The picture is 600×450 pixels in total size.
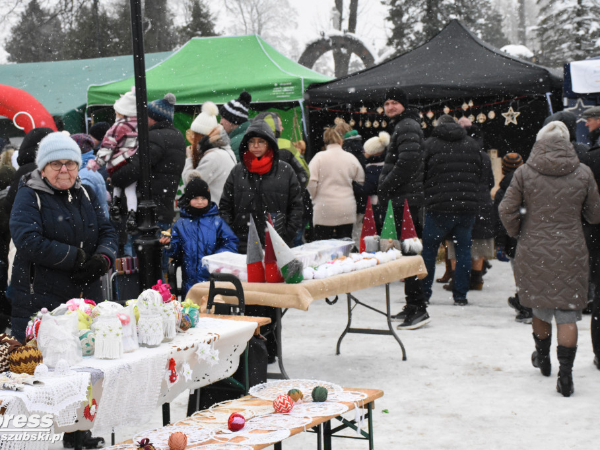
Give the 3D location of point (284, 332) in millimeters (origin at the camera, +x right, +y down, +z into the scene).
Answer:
(-151, 1020, 7159)

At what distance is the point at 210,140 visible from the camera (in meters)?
7.20

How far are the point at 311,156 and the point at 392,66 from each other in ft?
6.23

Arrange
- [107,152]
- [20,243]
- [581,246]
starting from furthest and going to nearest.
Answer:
1. [107,152]
2. [581,246]
3. [20,243]

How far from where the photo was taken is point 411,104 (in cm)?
1083

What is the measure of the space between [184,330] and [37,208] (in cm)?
111

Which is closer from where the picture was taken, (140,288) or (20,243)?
(20,243)

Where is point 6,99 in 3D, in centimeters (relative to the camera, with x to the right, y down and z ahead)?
(-427, -183, 1092)

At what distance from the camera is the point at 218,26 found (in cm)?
2990

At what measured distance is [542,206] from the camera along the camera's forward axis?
5052mm

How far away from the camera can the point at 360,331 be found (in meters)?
6.32

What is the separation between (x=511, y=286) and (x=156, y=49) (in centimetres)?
2354

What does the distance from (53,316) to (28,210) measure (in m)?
1.20

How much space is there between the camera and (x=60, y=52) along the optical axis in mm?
32153

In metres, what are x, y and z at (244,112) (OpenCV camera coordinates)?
(-0.56, -1.14, 7.63)

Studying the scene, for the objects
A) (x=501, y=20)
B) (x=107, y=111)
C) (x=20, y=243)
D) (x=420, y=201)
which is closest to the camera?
(x=20, y=243)

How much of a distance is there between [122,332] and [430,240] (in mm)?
5023

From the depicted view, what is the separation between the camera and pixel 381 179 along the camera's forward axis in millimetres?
7851

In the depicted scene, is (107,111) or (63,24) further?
(63,24)

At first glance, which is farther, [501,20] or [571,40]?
[501,20]

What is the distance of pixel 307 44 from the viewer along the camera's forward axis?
697 inches

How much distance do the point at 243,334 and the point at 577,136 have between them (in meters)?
7.59

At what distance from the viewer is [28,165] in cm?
582
